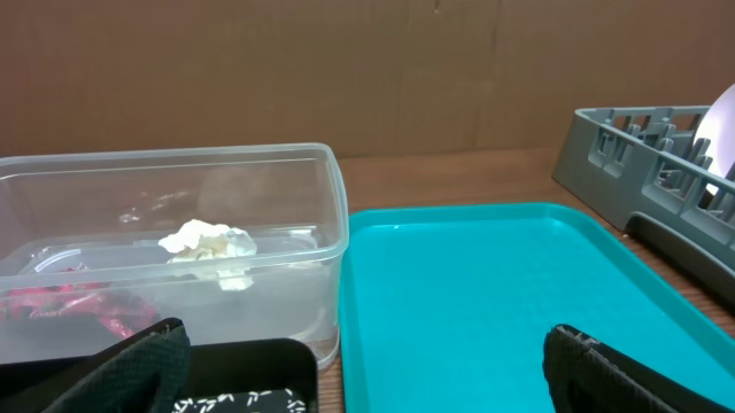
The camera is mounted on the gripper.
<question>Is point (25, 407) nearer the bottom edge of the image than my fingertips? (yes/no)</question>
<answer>Yes.</answer>
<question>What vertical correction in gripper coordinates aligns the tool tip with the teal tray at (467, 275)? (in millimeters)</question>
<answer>149 mm down.</answer>
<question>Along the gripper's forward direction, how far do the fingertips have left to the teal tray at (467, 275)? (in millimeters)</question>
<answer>229 mm forward.</answer>
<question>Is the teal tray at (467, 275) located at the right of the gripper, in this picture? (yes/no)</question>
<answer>Yes.</answer>
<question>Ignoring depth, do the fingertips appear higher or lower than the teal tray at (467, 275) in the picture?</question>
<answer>Lower.</answer>
